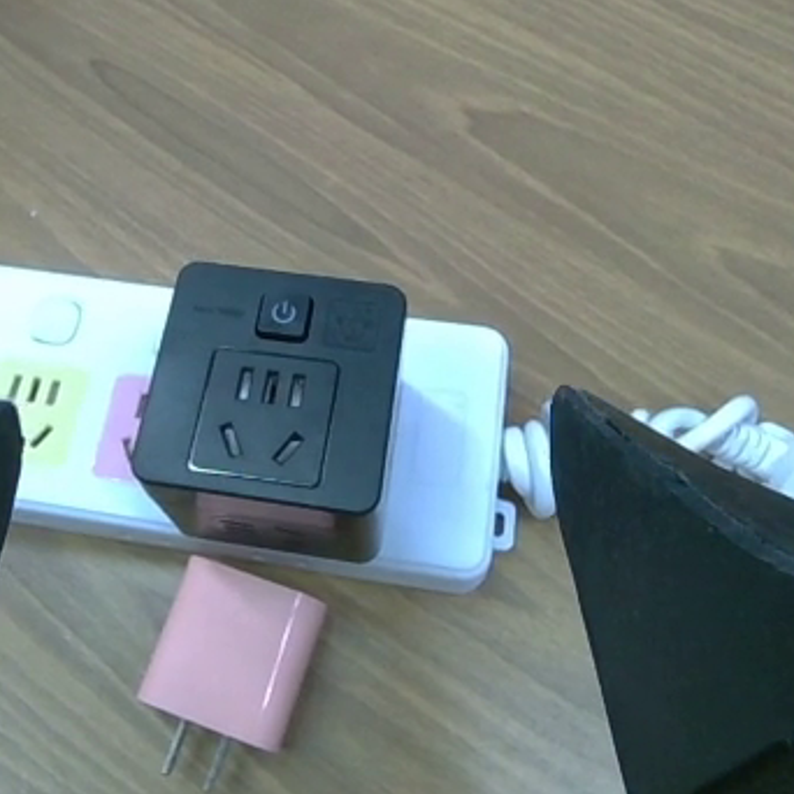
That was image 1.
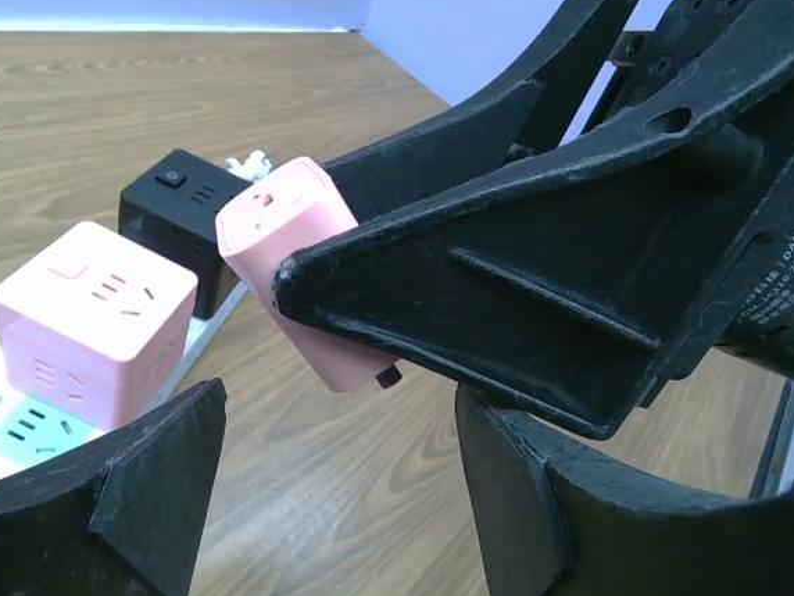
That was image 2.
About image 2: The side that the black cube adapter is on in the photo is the left.
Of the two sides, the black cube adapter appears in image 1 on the left.
